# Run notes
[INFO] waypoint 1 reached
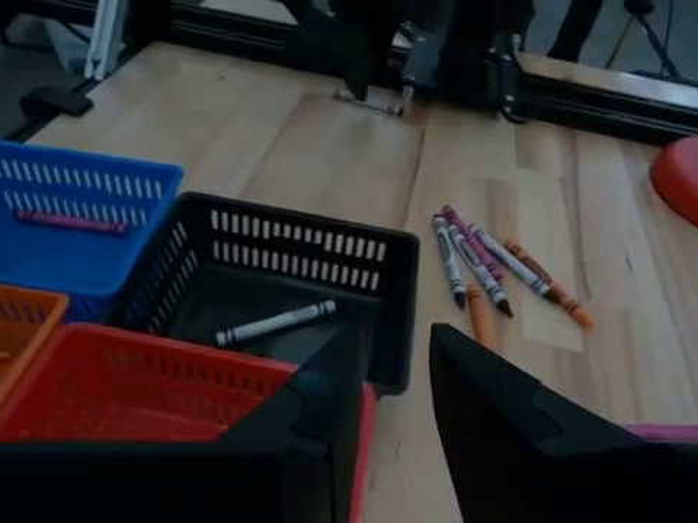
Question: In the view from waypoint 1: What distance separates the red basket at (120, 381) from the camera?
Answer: About 0.243 m

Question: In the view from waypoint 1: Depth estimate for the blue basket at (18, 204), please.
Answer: About 0.338 m

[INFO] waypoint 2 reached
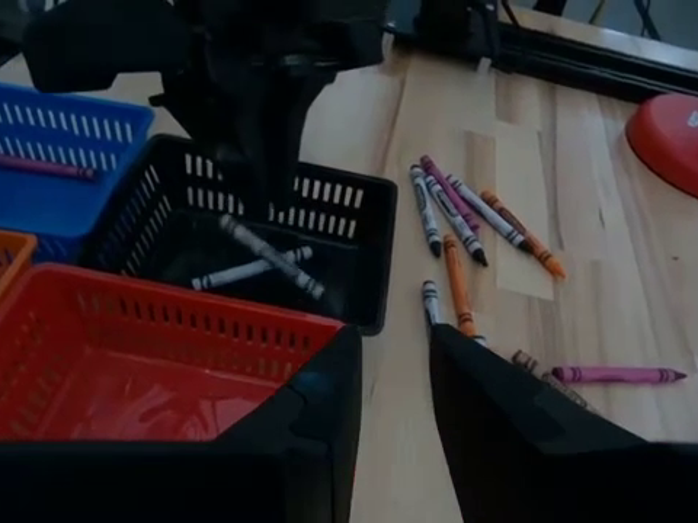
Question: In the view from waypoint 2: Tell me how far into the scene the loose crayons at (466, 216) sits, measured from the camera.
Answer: About 0.358 m

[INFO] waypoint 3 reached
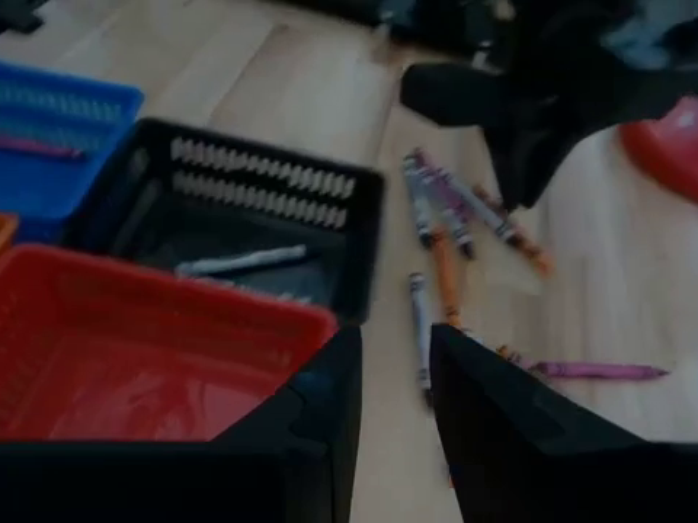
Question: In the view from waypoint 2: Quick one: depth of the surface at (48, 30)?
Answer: About 0.167 m

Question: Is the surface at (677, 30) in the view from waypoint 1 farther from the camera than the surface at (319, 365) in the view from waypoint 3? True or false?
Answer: True

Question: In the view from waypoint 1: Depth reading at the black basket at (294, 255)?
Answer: About 0.314 m

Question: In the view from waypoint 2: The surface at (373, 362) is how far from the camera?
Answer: About 0.275 m

